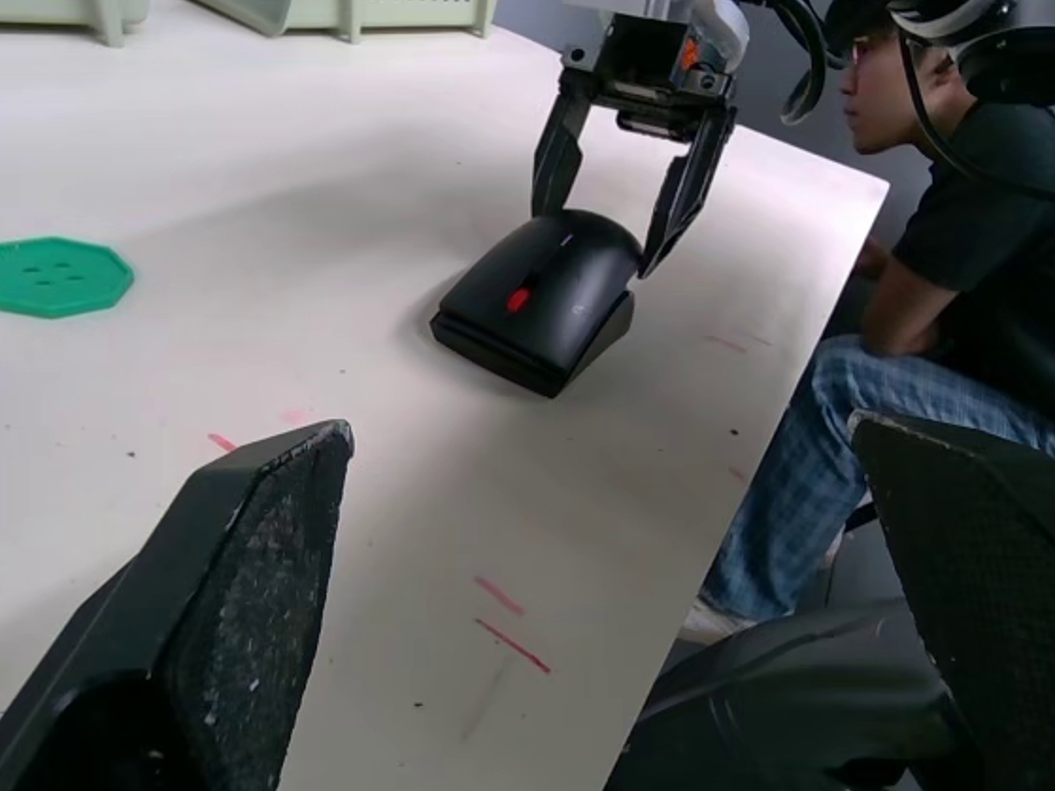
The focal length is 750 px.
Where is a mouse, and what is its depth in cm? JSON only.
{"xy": [542, 304], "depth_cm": 27.5}
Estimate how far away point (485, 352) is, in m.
0.266
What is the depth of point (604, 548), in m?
0.210
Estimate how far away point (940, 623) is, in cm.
8.0
